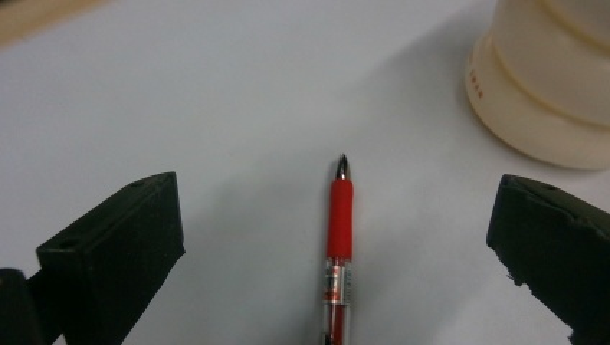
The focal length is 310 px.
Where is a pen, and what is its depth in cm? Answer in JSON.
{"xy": [337, 278], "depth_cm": 13.4}
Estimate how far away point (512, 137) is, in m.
0.160
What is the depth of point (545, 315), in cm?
13.3
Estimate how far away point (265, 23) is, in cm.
22.7
